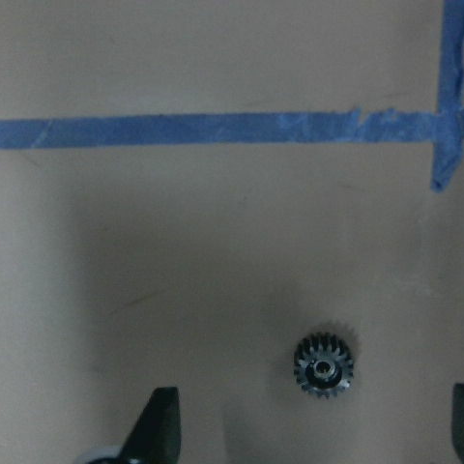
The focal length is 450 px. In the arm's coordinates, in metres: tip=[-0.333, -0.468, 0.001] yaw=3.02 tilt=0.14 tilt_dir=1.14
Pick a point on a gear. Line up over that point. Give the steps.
Gear: at (324, 362)
Spot straight below the gripper: (312, 385)
Gap right in the picture ≈ 0.005 m
Gap up in the picture ≈ 0.010 m
Picture right, in the arm's axes = (cos(yaw), sin(yaw)) = (cos(3.02), sin(3.02)) = (-0.993, 0.121)
Picture up, in the arm's axes = (-sin(yaw), cos(yaw)) = (-0.121, -0.993)
Move = gap right × picture right + gap up × picture up = 0.005 × (-0.993, 0.121) + 0.010 × (-0.121, -0.993) = (-0.006, -0.009) m
Goal = tip + move = (-0.333, -0.468) + (-0.006, -0.009) = (-0.339, -0.477) m
Distance to move = √((-0.006)² + (-0.009)²) = 0.011 m
Lined up to begin with (within 0.02 m)? 0.011 < 0.02, so yes
